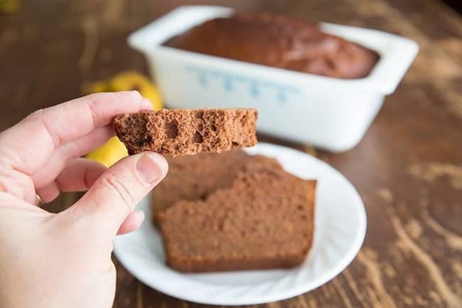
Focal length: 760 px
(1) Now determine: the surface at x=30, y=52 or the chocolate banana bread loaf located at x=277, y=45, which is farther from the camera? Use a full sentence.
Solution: Of the surface at x=30, y=52 and the chocolate banana bread loaf located at x=277, y=45, the one with the larger depth is the surface at x=30, y=52.
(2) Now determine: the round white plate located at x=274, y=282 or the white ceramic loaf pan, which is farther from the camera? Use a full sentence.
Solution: Of the round white plate located at x=274, y=282 and the white ceramic loaf pan, the one with the larger depth is the white ceramic loaf pan.
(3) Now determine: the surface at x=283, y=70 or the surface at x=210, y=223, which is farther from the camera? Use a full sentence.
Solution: Of the surface at x=283, y=70 and the surface at x=210, y=223, the one with the larger depth is the surface at x=283, y=70.
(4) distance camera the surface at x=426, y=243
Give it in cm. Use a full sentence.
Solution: The camera sees the surface at x=426, y=243 at a depth of 57.6cm.
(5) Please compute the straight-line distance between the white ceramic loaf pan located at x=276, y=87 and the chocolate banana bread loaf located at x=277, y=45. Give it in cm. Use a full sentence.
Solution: The actual distance between the white ceramic loaf pan located at x=276, y=87 and the chocolate banana bread loaf located at x=277, y=45 is close to 4.2cm.
